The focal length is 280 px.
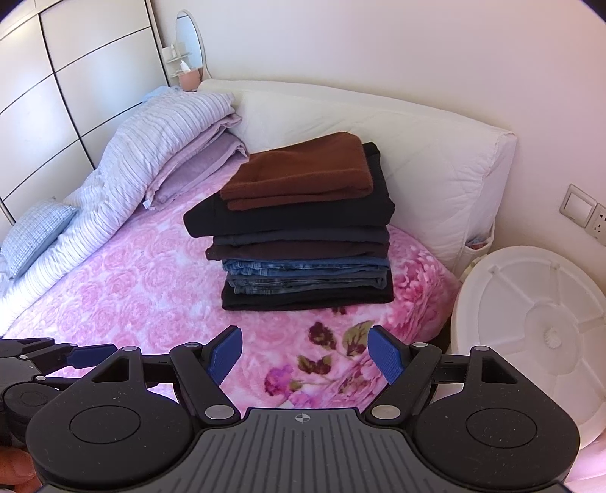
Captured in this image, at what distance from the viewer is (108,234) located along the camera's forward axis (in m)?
0.867

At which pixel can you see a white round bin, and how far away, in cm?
[530,322], 45.8 cm

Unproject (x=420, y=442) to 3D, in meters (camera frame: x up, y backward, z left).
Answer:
(-0.038, -0.048, -0.024)

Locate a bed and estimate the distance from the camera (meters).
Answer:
[132, 296], 0.711 meters

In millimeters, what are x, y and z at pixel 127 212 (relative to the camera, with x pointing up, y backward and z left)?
(185, -885, 663)

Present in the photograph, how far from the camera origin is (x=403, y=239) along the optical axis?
2.214 ft

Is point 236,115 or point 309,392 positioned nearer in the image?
point 309,392

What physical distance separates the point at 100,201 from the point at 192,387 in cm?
114.9

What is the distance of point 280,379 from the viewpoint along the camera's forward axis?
0.505 meters

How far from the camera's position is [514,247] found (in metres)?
0.582

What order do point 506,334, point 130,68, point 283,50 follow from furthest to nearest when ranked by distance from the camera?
point 130,68 > point 283,50 > point 506,334

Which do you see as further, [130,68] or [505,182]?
[130,68]

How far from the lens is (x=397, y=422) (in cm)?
5.5

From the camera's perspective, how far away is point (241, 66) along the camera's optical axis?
1137mm

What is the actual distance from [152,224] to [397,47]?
99.8cm

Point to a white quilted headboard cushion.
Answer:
(435, 170)

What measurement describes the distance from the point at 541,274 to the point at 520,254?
0.077 metres

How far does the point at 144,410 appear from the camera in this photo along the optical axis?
53mm

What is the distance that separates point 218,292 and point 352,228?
0.370 m

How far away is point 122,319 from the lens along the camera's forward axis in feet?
2.159
